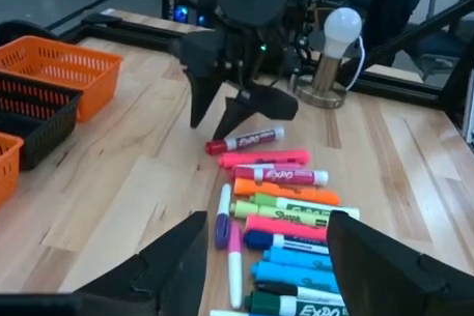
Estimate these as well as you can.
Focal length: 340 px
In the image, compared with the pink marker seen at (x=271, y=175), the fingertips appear lower.
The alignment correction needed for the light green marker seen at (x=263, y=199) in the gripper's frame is 1.5 centimeters right and 10.0 centimeters down.
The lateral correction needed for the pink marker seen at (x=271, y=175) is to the right.
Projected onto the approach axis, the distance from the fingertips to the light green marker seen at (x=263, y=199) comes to 23.7 centimeters.
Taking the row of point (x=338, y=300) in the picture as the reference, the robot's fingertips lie above it.
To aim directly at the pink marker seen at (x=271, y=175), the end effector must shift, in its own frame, down.
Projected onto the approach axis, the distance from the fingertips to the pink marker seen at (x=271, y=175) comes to 27.6 centimeters.
